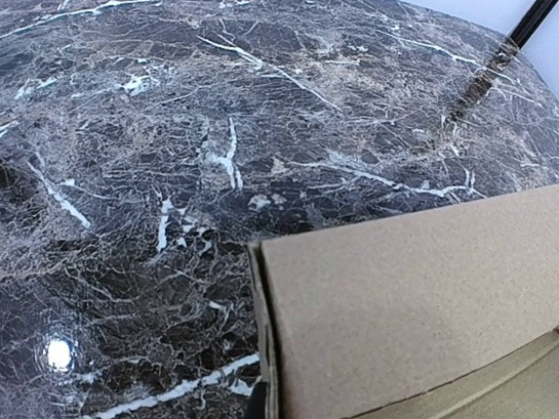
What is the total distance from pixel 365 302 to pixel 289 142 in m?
0.228

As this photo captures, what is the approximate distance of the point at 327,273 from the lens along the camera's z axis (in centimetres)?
8.1

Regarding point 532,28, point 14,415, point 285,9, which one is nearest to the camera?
point 14,415

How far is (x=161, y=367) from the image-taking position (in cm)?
18.9

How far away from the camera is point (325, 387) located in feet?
0.199

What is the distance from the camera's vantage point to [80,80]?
27.7 cm

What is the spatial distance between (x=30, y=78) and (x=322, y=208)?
30.3cm

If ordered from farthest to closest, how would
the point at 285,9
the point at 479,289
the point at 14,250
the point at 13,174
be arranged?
the point at 285,9 → the point at 13,174 → the point at 14,250 → the point at 479,289

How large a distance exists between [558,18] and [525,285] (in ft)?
2.673

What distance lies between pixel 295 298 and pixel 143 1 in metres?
0.422

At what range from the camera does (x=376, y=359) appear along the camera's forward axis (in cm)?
6.5

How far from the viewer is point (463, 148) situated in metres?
0.344

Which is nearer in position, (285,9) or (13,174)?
(13,174)

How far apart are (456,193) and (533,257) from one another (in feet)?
0.809

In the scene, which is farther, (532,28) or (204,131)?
(532,28)

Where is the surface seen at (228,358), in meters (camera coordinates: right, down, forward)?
(-0.031, 0.091, 0.201)

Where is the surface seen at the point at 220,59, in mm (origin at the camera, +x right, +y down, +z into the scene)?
(-59, -148, 323)

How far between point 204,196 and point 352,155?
132 mm

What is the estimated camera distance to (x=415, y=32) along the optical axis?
1.483ft

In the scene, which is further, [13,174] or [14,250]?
[13,174]

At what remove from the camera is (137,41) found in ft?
1.035

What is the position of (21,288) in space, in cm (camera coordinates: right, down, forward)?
(-17.2, 5.2, 18.6)

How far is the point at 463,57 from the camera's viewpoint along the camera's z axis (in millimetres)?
455
